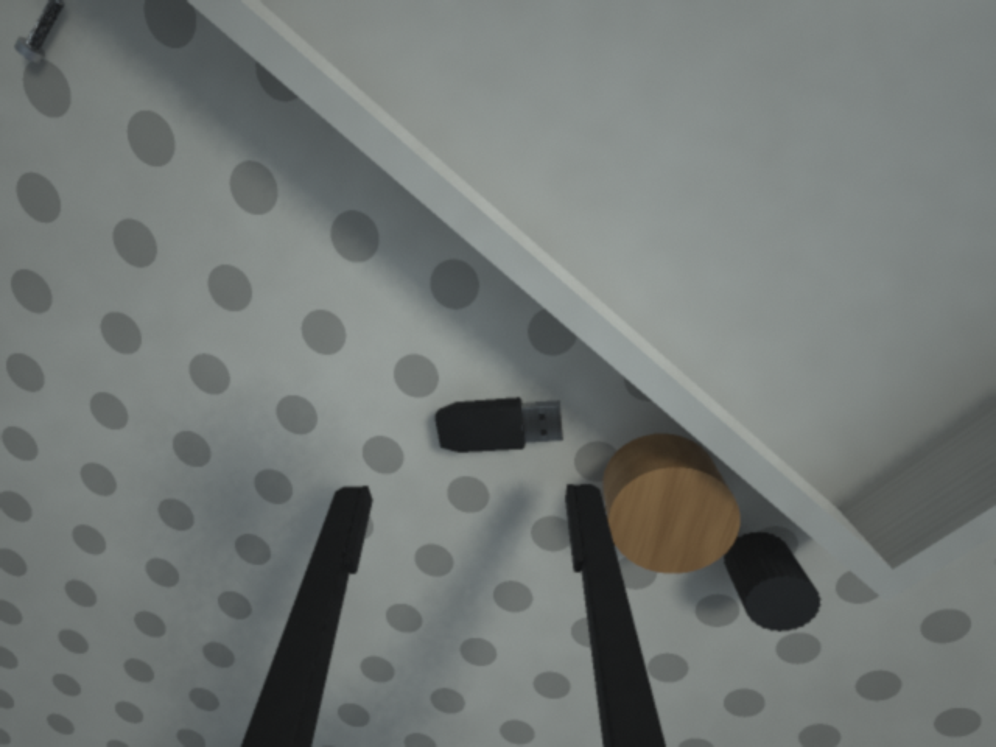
What's nearer the fingertips, the bolt at (39,31) or the plug at (497,424)?
plug
In the photo, does the cylinder at (668,505) appear to the left of the hand? (yes/no)
no
Along the gripper's pointing direction, how far is the fingertip plane from the point at (279,52)? Use metres. Round it. Just the number.
0.05
fingers to the point at (920,224) how far
Use metres. Round it. Just the number.
0.13
Give the horizontal offset in the image from the fingertips to the cap at (771,582). Use metres. Round it. Just the number. Count right as positive.
0.09
Side offset from my fingertips to the point at (279,52)? Use metres. Round it. Just the number. Use signs: + is right.
-0.04
How far should you strafe to line up with the point at (11,156)? Use metres. Round it. Just the number. Use signs: + is right.
-0.14
